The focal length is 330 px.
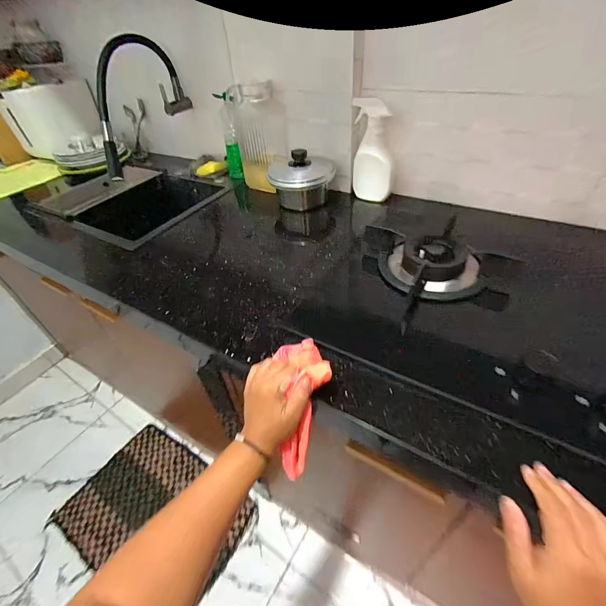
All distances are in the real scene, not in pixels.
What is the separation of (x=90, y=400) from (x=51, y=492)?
0.38 metres

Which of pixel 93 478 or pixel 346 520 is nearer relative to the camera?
pixel 346 520

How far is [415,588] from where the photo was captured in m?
0.96

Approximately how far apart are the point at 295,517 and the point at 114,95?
154.3 centimetres

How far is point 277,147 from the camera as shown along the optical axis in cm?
85.7

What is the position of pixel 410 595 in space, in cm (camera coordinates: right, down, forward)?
(31.2, 84.7, 95.3)

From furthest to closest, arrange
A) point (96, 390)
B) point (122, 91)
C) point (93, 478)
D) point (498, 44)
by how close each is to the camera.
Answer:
point (96, 390) → point (93, 478) → point (122, 91) → point (498, 44)

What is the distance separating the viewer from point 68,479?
1.23 metres

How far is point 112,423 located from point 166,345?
0.47 m

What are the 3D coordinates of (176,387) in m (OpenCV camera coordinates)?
(-0.714, 0.478, 1.859)

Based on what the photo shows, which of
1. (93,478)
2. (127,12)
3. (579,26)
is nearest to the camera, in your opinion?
(579,26)

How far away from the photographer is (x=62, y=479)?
1227 mm

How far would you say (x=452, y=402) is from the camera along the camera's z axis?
1.354 ft

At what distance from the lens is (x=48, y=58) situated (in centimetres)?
108.2

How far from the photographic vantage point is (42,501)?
3.905 ft

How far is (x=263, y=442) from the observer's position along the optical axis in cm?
39.6

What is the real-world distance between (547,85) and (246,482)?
0.88 m

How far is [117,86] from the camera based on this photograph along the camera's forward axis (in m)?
1.08

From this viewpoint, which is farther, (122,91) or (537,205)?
(122,91)

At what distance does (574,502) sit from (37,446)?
1.72 m

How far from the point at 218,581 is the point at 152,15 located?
173.2 centimetres

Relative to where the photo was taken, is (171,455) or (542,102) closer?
(542,102)

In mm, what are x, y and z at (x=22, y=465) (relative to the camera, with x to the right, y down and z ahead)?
(-1081, 625, 1264)
